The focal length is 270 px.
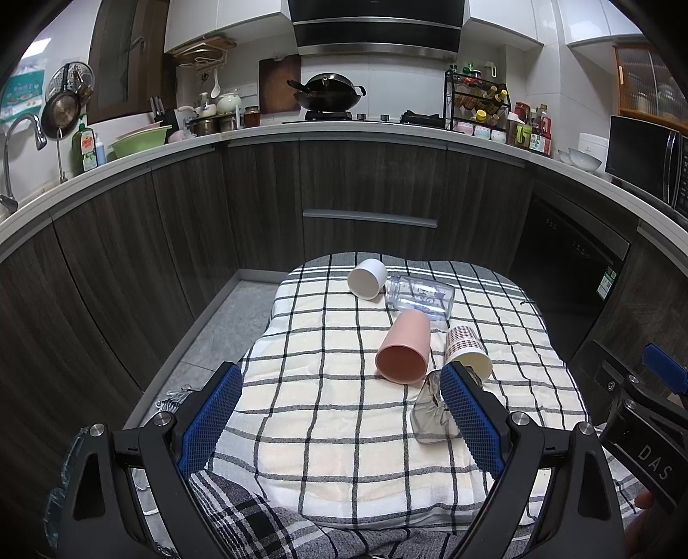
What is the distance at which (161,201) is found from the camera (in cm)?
70.7

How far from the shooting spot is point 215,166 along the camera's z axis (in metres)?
0.968

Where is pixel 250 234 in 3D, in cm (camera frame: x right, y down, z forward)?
(-44.6, -28.3, 122.6)

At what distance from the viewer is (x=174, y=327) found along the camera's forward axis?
872 millimetres

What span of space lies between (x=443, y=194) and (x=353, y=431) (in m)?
0.966

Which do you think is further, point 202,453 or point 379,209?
point 379,209

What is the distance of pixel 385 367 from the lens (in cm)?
36.1

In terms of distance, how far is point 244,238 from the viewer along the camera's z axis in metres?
1.243

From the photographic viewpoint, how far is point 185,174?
0.798 m

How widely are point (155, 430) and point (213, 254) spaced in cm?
118.8

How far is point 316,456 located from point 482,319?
39.5cm

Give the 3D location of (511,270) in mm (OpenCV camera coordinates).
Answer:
(790, -103, 1041)

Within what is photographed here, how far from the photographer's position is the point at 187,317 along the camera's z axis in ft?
3.130

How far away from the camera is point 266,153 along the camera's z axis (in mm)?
976

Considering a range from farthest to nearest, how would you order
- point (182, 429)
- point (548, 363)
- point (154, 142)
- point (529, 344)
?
1. point (154, 142)
2. point (529, 344)
3. point (548, 363)
4. point (182, 429)

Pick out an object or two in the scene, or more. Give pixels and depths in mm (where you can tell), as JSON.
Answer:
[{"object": "checked paper cup", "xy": [467, 351], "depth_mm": 318}, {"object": "square clear glass", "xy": [430, 413]}, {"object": "white cup", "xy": [368, 278], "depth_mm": 493}, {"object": "pink cup", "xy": [404, 353], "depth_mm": 353}, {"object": "clear printed glass", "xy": [422, 297]}, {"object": "checked cloth", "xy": [336, 430], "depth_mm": 296}]

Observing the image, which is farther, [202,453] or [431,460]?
[431,460]

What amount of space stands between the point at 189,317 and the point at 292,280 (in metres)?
0.675
